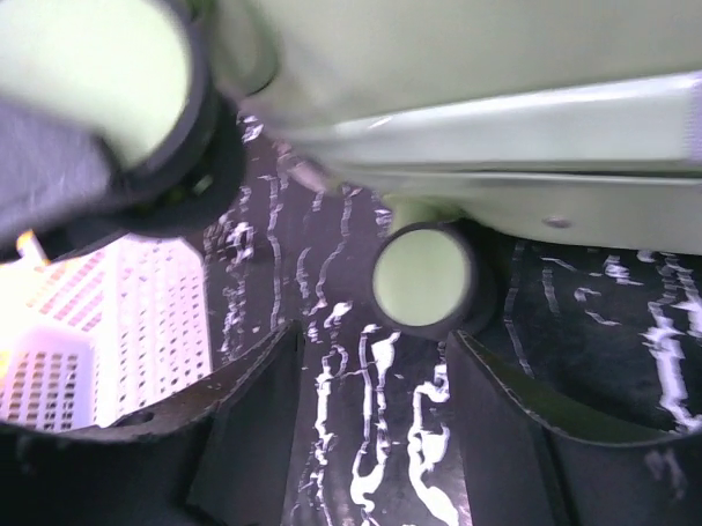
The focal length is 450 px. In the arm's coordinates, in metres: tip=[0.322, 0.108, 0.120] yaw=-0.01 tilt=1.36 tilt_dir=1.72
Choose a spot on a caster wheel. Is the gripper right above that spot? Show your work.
Caster wheel: pixel (433, 286)
Spot straight below the gripper: (494, 392)
Error right in the image ≈ -0.003 m
Error up in the image ≈ 0.041 m
Image right, in the arm's axes = (cos(yaw), sin(yaw)) = (cos(-0.01), sin(-0.01)) = (1.000, -0.010)
Image up, in the arm's axes = (-sin(yaw), cos(yaw)) = (0.010, 1.000)
Move = error right · image right + error up · image up = -0.003 · (1.000, -0.010) + 0.041 · (0.010, 1.000) = (-0.003, 0.041) m
New position = tip + move = (0.322, 0.108) + (-0.003, 0.041) = (0.319, 0.149) m
Distance to move = √((-0.003)² + 0.041²) = 0.041 m
Lined up (within 0.02 m)? 0.041 ≥ 0.02, so no
